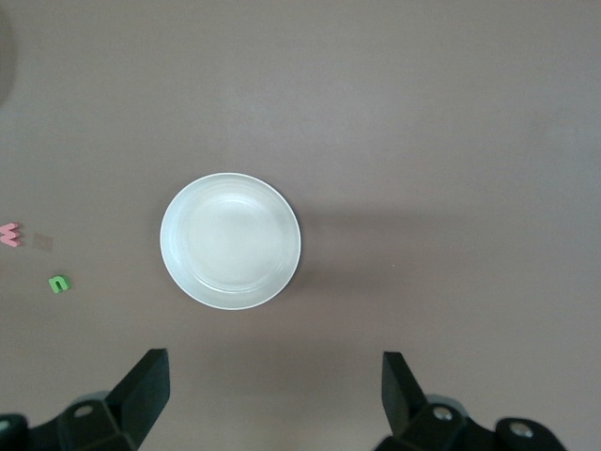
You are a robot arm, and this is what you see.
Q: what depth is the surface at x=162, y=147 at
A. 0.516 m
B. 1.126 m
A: A.
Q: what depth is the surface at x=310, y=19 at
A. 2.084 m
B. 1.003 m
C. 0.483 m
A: C.
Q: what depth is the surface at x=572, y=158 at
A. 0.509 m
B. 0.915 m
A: A.
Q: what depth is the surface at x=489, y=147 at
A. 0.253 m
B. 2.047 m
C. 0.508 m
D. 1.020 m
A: C.
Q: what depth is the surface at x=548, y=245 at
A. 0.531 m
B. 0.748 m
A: A.
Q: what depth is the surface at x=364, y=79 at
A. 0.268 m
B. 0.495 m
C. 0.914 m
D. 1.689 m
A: B.
